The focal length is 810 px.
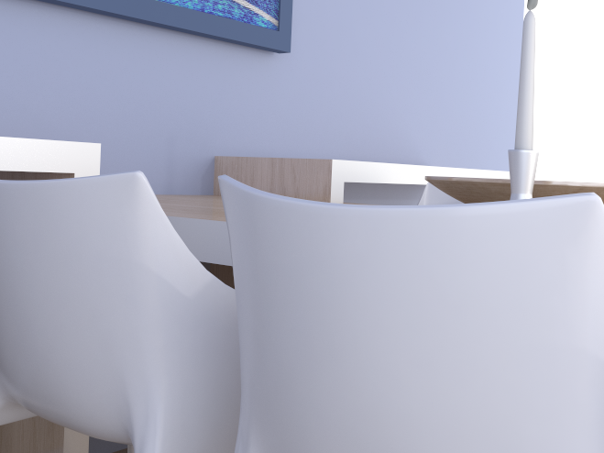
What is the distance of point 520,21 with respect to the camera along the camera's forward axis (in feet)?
13.5

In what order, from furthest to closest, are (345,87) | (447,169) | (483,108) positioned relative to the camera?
(483,108), (345,87), (447,169)

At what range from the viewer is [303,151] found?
9.37 feet

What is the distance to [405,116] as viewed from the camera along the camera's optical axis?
335 cm

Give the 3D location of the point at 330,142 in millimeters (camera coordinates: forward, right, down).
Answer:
(2970, 105, -308)

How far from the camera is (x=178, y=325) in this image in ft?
3.54

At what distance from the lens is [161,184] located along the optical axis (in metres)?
2.37

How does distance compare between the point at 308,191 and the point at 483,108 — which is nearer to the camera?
the point at 308,191

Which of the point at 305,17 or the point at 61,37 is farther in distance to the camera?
the point at 305,17

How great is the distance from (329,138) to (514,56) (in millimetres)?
1606

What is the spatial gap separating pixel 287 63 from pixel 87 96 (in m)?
0.82

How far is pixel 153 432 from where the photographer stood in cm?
107

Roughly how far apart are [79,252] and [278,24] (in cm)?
170

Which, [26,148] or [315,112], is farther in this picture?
[315,112]

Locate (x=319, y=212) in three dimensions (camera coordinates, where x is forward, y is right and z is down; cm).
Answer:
(76, 2, -1)

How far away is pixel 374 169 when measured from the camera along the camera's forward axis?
7.86ft

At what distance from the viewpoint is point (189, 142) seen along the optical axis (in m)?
2.44

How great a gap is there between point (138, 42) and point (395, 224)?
67.9 inches

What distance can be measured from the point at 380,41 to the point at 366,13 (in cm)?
14

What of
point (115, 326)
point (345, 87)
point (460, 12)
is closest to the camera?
point (115, 326)

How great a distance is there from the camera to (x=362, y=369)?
76 cm

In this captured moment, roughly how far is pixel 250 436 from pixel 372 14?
8.00 feet

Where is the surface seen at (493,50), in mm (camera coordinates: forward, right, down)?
(3915, 939, -860)
